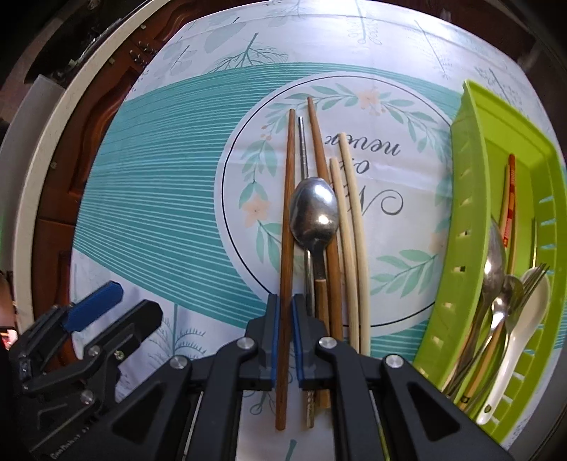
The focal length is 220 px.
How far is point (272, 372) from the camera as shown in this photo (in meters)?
0.069

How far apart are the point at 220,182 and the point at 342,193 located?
0.088 metres

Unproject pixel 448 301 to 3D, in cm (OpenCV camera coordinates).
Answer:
(9.2, 3.2, 9.3)

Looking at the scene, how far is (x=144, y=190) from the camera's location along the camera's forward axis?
0.562ft

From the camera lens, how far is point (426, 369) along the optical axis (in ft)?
0.288

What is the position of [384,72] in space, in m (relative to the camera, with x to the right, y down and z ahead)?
(0.091, -0.156, 0.134)

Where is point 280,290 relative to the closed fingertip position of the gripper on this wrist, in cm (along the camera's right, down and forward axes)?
(-0.4, -0.8, 0.3)

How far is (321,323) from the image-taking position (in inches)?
3.88

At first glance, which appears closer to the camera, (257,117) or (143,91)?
(257,117)

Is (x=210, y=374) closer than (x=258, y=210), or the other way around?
(x=210, y=374)

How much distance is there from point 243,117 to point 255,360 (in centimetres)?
17.3

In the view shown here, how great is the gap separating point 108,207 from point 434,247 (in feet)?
1.014

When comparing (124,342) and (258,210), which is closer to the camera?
(124,342)

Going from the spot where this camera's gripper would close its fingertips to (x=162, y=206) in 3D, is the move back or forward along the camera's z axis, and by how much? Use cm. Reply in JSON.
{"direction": "forward", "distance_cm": 3.4}

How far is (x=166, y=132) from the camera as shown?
17.5cm

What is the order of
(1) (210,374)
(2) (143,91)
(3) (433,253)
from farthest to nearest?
(2) (143,91)
(3) (433,253)
(1) (210,374)

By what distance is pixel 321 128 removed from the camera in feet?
0.460

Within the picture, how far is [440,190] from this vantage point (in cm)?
11.8

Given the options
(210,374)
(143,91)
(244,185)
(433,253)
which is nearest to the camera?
(210,374)

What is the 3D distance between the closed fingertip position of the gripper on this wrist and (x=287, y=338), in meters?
0.023

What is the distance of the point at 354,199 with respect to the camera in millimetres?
126

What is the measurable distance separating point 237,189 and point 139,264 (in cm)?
11.4

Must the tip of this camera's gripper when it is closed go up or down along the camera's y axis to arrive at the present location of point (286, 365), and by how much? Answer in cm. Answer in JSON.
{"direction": "down", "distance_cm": 4.2}

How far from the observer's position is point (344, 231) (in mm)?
125

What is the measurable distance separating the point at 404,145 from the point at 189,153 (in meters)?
0.173

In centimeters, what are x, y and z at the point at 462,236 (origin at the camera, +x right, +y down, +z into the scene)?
(10.2, -0.5, 9.3)

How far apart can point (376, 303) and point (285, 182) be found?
9.8cm
